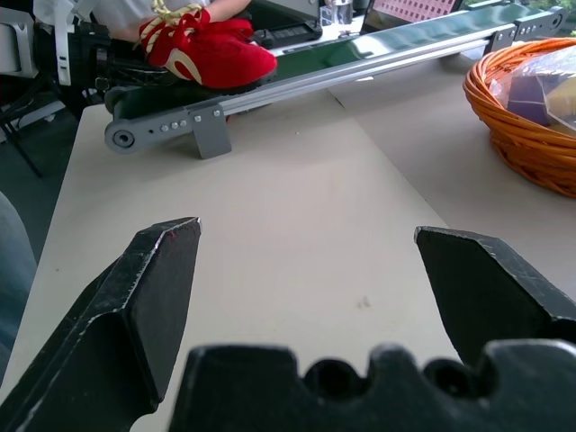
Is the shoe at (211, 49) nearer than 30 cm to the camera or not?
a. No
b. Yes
a. No
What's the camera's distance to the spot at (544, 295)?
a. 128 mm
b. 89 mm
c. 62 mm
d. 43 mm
c. 62 mm
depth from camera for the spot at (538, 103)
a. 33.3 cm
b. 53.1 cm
a. 33.3 cm
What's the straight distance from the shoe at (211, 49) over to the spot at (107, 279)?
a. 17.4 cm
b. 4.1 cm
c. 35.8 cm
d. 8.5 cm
c. 35.8 cm
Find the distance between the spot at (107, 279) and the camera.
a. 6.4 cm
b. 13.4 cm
a. 6.4 cm
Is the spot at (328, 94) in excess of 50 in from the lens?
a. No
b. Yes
a. No
